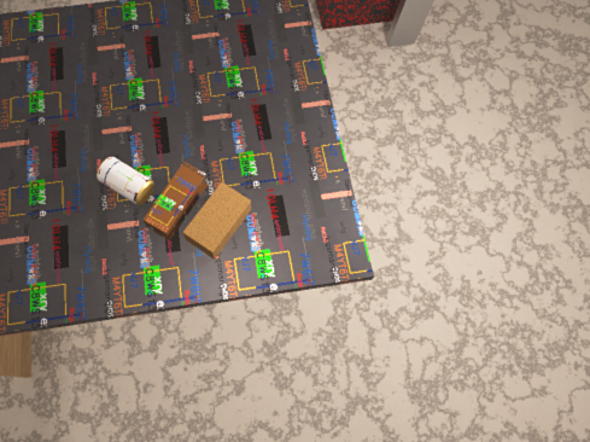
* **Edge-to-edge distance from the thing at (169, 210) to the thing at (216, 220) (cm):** 3.0
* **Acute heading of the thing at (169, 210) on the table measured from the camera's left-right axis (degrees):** 61
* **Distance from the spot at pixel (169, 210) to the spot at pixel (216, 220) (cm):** 10.8
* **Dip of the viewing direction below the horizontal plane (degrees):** 70
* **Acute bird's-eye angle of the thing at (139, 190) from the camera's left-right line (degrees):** 31
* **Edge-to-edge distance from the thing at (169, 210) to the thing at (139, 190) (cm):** 3.8
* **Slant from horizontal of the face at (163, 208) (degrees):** 0
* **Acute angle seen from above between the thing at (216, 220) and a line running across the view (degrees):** 57
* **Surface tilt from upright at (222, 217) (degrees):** 90
